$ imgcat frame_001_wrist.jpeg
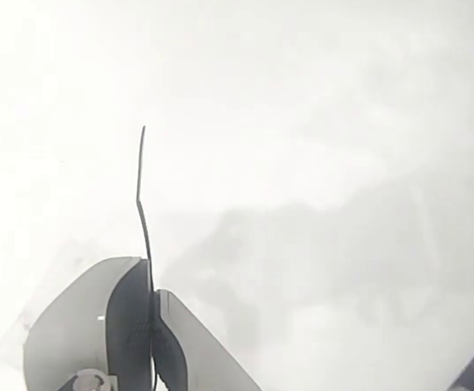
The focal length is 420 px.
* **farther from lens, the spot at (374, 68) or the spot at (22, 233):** The spot at (374, 68)
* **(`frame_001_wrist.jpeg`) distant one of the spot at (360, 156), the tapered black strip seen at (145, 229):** The spot at (360, 156)
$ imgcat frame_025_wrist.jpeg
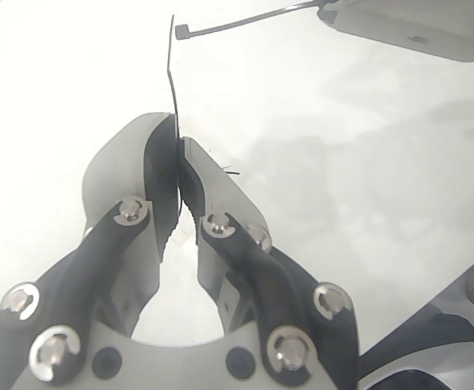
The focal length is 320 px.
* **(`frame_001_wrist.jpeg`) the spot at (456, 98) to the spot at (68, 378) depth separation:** 327 mm
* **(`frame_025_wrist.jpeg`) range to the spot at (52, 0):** 352 mm
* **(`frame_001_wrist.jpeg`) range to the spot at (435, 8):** 427 mm
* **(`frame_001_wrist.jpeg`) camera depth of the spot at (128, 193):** 327 mm
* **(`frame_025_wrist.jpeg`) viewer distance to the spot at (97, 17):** 347 mm
